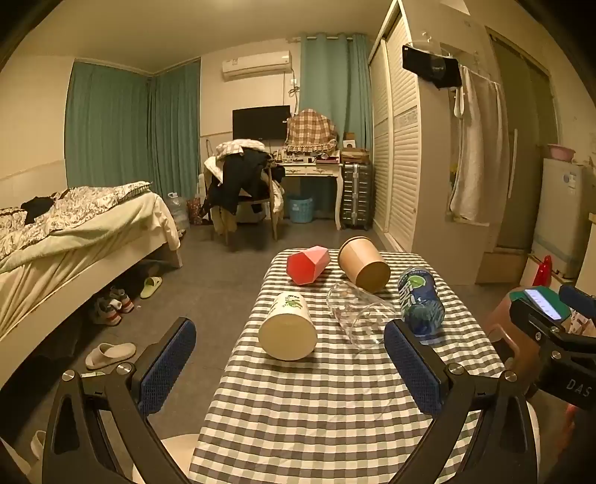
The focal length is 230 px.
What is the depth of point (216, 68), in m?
2.25
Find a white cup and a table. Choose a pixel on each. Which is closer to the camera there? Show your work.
White cup: pixel (289, 327), depth ≈ 25.7 cm
Table: pixel (336, 408), depth ≈ 20.0 cm
Depths: 20.0 < 25.7
Answer: table
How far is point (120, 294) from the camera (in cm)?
106.9
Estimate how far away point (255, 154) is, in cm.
159.7
